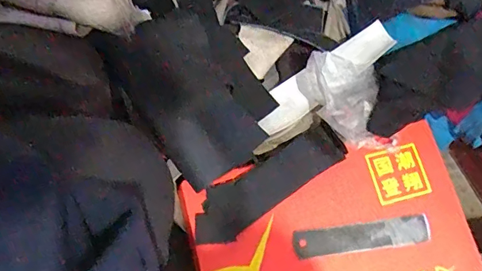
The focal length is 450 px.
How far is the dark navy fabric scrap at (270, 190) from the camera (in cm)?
54.1
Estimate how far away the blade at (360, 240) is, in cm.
52.7
